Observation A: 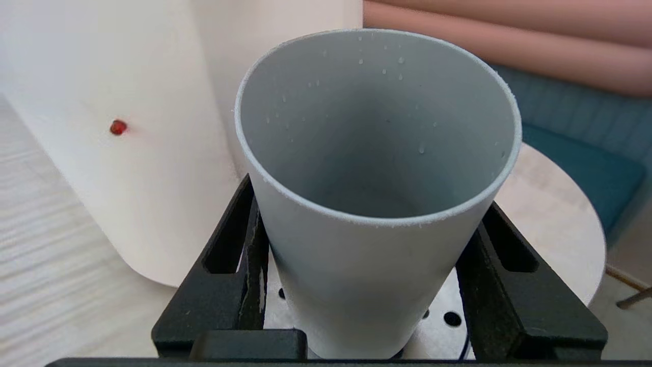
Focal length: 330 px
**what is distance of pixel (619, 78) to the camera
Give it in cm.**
~77.3 cm

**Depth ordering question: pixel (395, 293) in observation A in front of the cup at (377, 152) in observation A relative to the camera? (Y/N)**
Y

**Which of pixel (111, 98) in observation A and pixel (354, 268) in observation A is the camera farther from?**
pixel (111, 98) in observation A

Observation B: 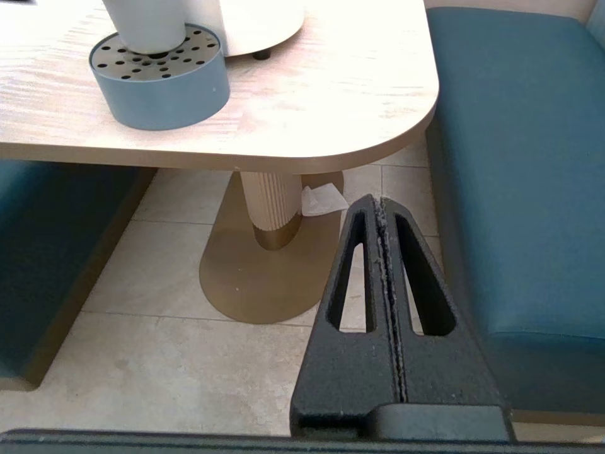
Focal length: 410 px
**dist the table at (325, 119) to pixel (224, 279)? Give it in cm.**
~85.6 cm

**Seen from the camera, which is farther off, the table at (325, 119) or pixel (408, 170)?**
pixel (408, 170)

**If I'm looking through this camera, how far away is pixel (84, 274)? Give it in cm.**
~110.0 cm

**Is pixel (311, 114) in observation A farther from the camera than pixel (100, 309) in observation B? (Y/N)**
N

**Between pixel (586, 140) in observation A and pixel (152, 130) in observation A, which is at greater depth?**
pixel (586, 140) in observation A

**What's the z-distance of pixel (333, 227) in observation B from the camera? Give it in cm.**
~126.7 cm

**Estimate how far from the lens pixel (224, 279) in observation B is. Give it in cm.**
~117.1 cm

